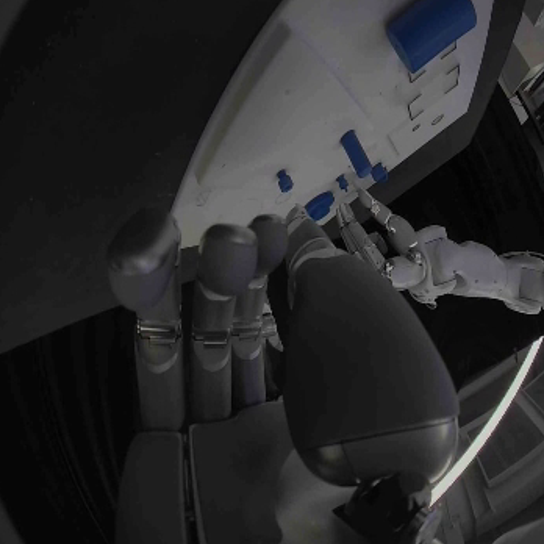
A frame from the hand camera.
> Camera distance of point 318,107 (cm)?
13
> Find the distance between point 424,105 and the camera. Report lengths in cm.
16
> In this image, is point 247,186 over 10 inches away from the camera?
nope
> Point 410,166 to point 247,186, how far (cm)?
44
